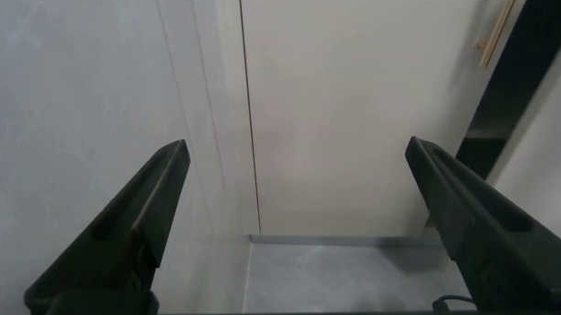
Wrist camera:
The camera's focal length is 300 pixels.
the point at column 444, row 266 minus the point at column 373, row 130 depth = 231 mm
the point at column 380, row 35 depth (from camera) = 431 mm
the point at column 496, row 136 depth estimate = 540 mm
